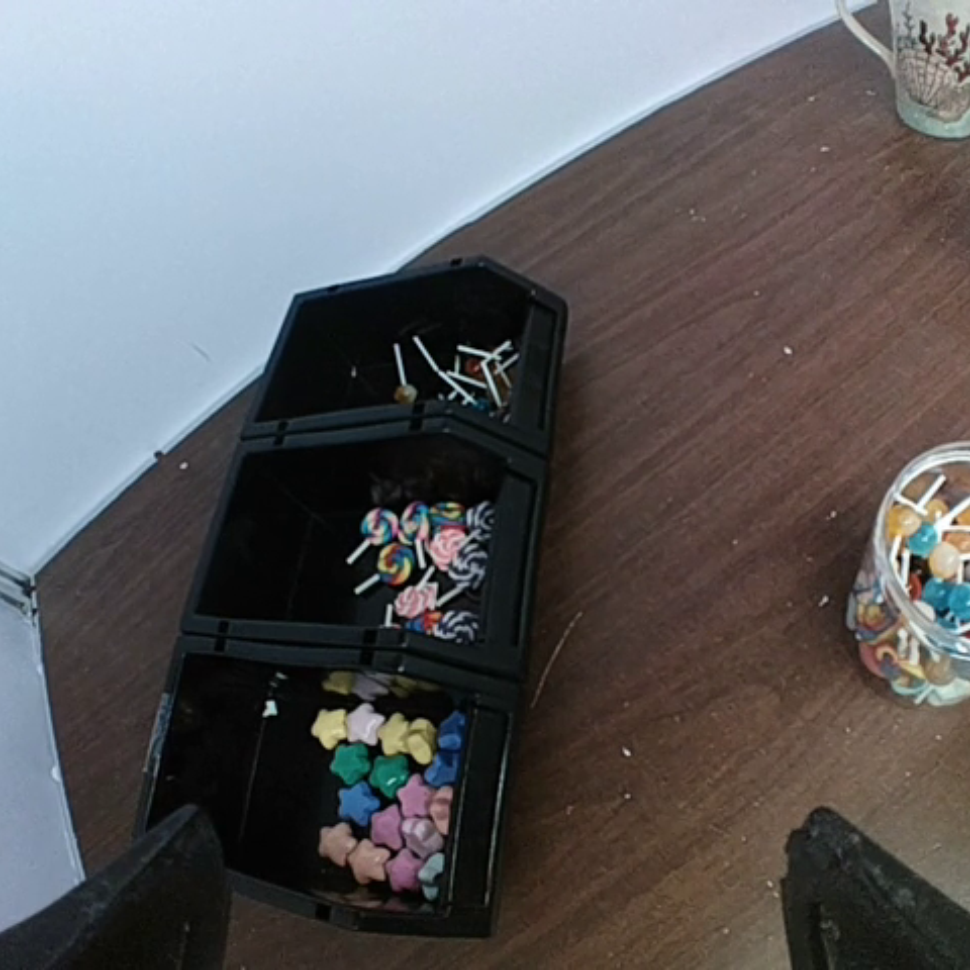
Question: Robot, how far are your fingertips from the jar in millimetres?
Answer: 220 mm

Question: Robot, how far are your fingertips from the black three-compartment tray at (330, 368) in millimetres?
Answer: 406 mm

